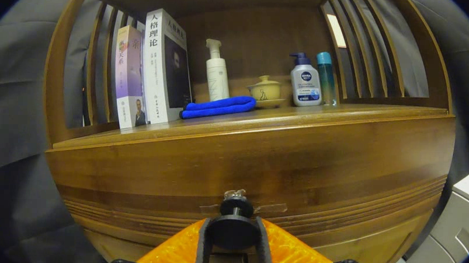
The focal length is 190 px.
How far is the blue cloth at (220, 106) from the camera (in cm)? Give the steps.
Physical size ≈ 13.5 cm
Endpoints: (181, 111), (255, 102)
Size in pixels = √((255 − 181)² + (111 − 102)²) = 75 px
Distance = focal length × physical size / size in pixels = 190 × 13.5 / 75 = 34.2 cm
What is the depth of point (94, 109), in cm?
27.5
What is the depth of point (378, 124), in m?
0.136
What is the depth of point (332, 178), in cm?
14.5
